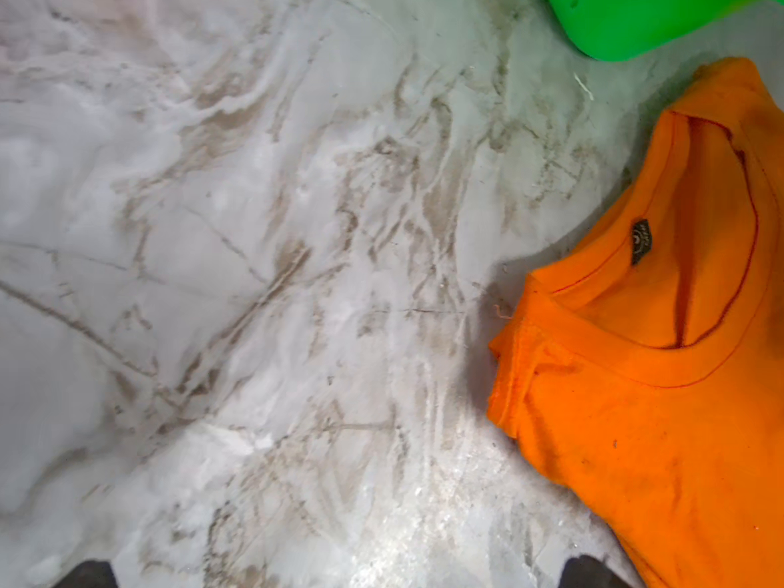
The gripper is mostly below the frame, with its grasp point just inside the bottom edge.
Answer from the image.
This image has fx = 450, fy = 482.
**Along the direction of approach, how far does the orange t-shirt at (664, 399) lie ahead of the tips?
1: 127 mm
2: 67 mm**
1: 127 mm

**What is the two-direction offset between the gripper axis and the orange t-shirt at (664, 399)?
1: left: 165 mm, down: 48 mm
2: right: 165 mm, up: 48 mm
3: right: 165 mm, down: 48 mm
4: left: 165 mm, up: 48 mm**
3: right: 165 mm, down: 48 mm

